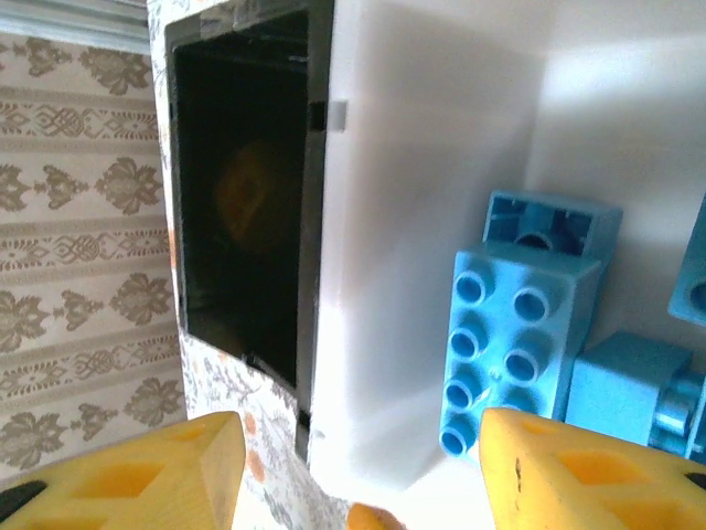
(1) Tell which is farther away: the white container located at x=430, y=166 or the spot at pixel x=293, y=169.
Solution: the spot at pixel x=293, y=169
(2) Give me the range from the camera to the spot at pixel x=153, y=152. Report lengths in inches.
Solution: 21.1 inches
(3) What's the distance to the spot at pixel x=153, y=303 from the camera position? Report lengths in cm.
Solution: 55.6 centimetres
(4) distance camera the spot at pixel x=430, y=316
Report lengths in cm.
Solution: 13.3 centimetres
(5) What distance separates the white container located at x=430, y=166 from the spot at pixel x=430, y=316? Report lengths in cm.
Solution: 4.6 centimetres
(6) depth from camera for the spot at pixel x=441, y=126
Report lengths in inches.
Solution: 4.4 inches
